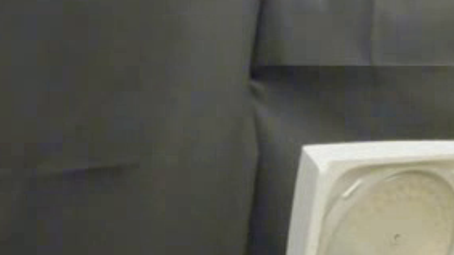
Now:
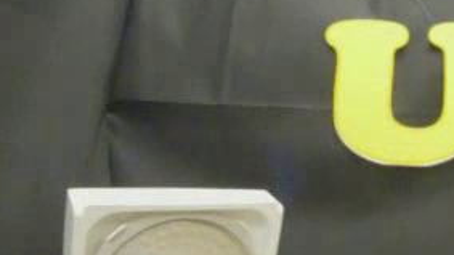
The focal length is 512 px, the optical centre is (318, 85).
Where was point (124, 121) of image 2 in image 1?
[268, 86]
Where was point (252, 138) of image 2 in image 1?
[405, 98]
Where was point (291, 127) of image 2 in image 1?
[444, 85]
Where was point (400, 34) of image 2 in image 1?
out of view
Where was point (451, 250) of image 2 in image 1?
out of view
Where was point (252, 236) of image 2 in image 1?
out of view
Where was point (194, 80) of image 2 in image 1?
[343, 44]
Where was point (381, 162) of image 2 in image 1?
out of view
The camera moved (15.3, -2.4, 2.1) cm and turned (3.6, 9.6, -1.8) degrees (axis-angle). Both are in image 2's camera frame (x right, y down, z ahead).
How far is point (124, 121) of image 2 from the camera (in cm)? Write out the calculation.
In image 1: (268, 86)
Lens distortion: too large to triangulate
Depth by eye: about 122.1 cm
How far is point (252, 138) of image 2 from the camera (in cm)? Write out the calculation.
In image 1: (405, 98)
Lens distortion: too large to triangulate
Depth by eye: about 112.2 cm
